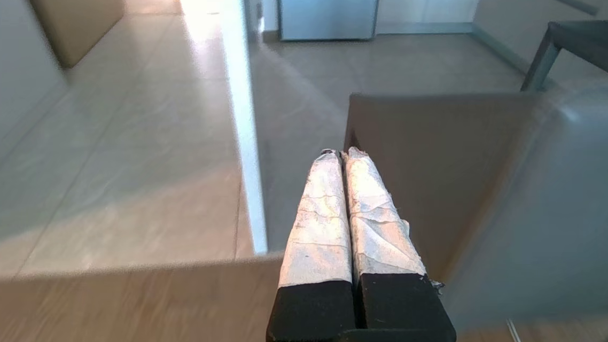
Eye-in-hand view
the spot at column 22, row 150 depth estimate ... 1.42 meters
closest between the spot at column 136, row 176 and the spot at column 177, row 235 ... the spot at column 177, row 235
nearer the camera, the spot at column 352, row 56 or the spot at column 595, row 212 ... the spot at column 595, row 212
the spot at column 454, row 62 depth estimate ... 2.18 meters
